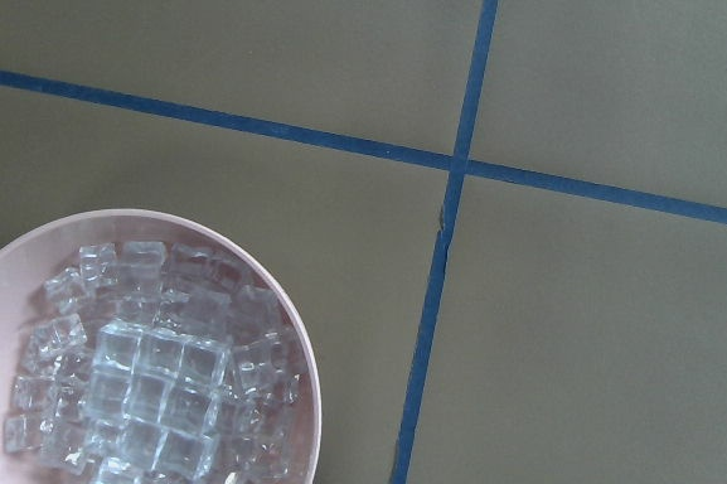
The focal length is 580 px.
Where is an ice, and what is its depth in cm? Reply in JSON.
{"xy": [32, 395], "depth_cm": 33.0}
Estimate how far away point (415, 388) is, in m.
0.37
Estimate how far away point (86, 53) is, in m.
0.40
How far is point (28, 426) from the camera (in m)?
0.33
